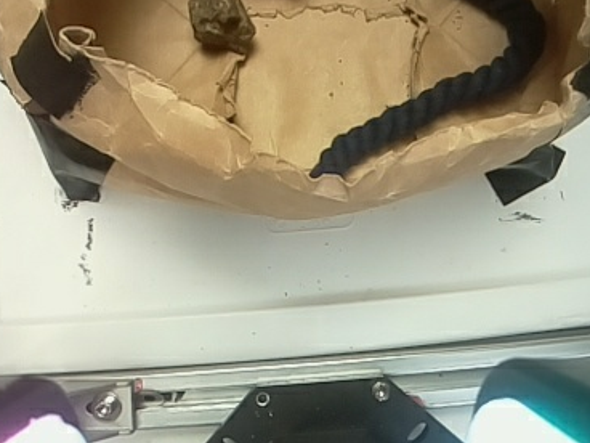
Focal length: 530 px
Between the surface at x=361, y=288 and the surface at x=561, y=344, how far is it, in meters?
roughly 0.112 m
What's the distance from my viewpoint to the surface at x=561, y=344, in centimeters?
roughly 28.7 cm
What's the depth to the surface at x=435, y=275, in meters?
roughly 0.289 m
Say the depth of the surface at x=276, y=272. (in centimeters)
roughly 28.7 cm
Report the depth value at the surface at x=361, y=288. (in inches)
roughly 11.3 in
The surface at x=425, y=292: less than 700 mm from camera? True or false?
true
